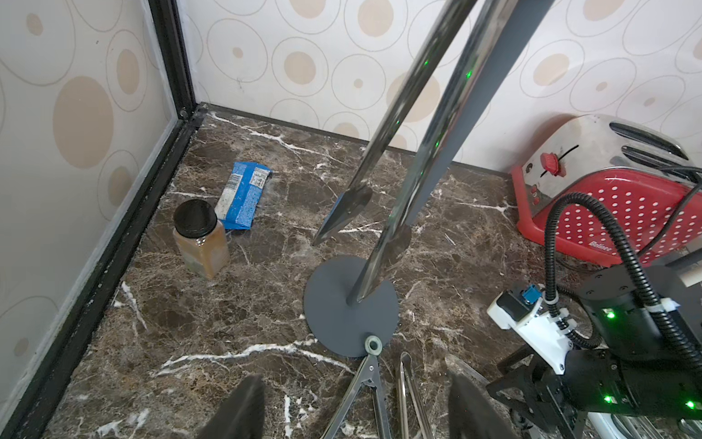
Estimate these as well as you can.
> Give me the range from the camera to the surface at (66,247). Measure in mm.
Roughly 384 mm from the viewpoint.
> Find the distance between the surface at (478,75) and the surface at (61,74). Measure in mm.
That's roughly 433 mm.
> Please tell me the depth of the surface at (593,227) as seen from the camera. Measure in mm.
Estimated at 525 mm.
